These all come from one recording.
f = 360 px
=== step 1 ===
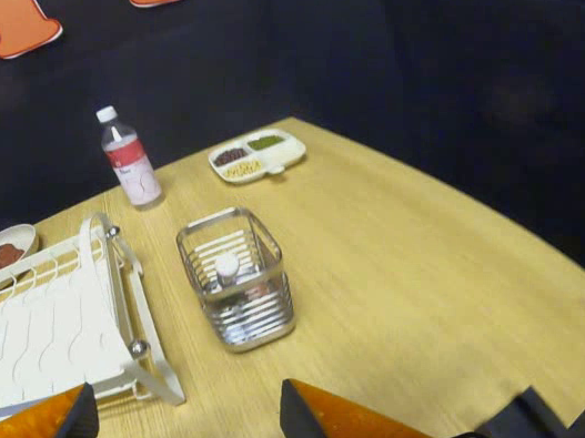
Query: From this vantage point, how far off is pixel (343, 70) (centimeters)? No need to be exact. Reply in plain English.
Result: Roughly 77 cm from the viewpoint.
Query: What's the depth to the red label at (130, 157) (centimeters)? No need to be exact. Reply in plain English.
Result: The depth is 48 cm.
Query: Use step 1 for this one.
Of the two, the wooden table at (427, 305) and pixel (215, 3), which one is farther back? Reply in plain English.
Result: Pixel (215, 3) is the farther one.
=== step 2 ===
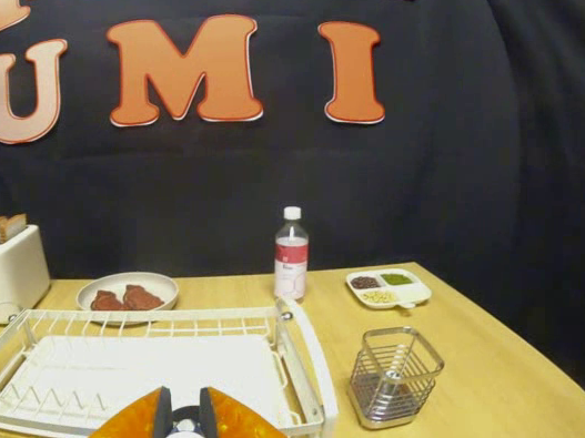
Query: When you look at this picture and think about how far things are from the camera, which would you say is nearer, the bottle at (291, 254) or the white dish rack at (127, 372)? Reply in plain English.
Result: The white dish rack, it seems.
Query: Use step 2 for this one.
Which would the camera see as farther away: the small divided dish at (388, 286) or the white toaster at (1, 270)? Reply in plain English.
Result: The small divided dish is further.
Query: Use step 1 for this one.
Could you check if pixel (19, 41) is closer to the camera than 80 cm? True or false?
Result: true
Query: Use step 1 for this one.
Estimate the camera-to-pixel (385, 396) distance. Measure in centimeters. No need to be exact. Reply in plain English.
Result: I'd say 23 cm.
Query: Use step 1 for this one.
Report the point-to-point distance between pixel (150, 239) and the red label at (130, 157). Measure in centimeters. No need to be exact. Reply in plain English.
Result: Roughly 14 cm.
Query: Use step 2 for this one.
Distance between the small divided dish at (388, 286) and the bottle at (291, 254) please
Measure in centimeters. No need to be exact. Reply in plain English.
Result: I'd say 22 cm.
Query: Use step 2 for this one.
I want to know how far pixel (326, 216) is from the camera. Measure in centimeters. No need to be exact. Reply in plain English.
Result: It's roughly 86 cm from the lens.
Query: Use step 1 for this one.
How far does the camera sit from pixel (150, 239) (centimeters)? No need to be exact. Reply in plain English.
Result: That's 47 cm.
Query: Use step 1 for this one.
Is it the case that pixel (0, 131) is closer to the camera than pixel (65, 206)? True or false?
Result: true
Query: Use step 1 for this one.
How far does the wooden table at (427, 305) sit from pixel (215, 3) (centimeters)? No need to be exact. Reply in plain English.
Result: The distance is about 71 cm.
